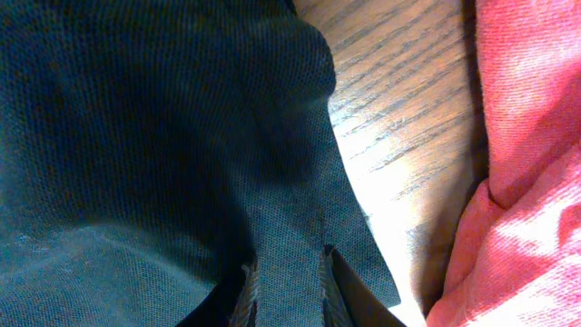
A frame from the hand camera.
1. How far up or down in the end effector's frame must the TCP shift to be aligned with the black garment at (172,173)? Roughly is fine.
up by 0.03 m
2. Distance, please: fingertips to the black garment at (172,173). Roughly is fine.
roughly 0.05 m
